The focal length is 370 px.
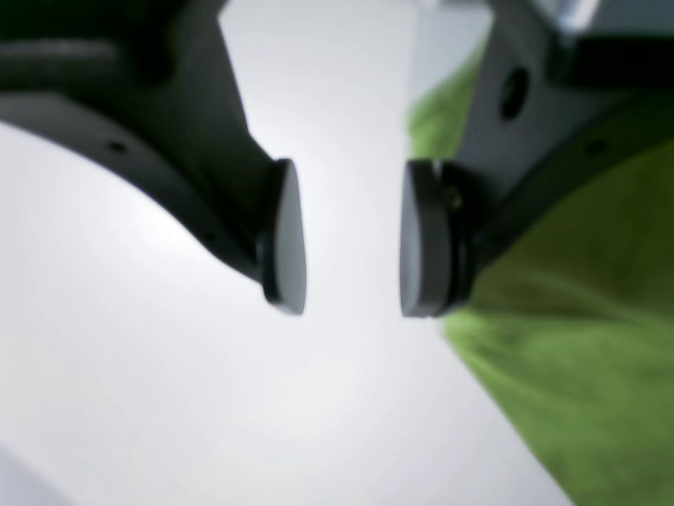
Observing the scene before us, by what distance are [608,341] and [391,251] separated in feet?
0.324

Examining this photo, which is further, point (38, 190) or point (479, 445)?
point (38, 190)

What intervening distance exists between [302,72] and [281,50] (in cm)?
1.6

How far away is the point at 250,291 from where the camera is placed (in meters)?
0.202

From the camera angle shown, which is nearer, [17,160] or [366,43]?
[366,43]

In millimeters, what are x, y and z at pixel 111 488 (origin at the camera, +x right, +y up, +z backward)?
(-137, -143, -238)

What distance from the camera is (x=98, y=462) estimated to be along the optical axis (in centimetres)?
24.0

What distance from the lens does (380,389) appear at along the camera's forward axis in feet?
0.605

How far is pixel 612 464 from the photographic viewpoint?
15.7cm

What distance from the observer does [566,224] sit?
0.499 ft

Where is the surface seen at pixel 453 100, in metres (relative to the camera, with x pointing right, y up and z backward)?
(0.051, 0.067, -0.163)

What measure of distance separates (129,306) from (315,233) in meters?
0.123

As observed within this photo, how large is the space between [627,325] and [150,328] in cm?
23.8

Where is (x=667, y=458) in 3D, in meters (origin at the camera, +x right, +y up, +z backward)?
(0.137, -0.085, -0.150)

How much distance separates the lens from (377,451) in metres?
0.187

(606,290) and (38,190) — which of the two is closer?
(606,290)

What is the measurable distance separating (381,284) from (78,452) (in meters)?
0.222

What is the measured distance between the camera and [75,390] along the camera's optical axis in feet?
0.795

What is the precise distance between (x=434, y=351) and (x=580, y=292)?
66 millimetres

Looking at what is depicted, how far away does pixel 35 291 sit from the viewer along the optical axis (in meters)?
0.248

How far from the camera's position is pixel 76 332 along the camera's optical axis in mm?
240
